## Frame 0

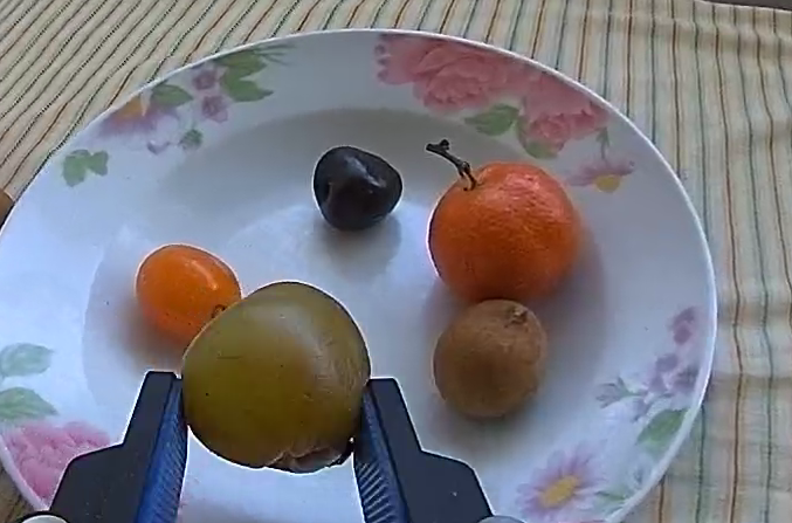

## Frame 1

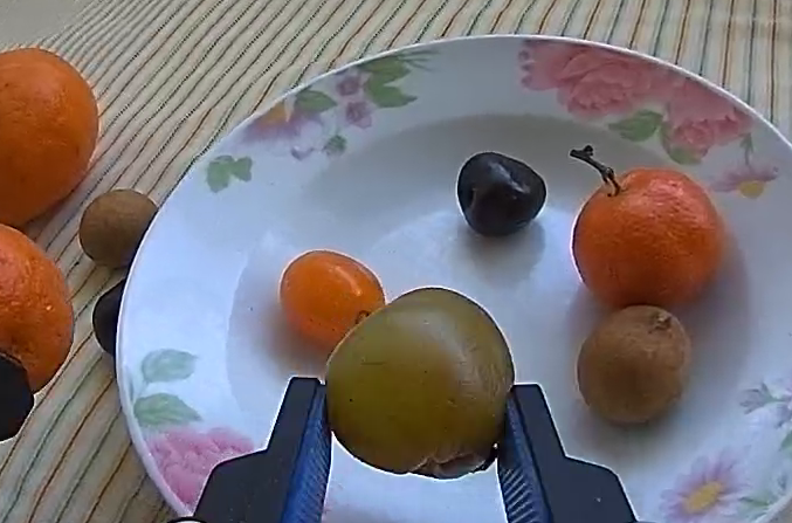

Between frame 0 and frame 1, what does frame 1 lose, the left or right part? Right.
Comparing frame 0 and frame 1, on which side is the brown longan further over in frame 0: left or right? Left.
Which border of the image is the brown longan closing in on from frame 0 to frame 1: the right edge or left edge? Right edge.
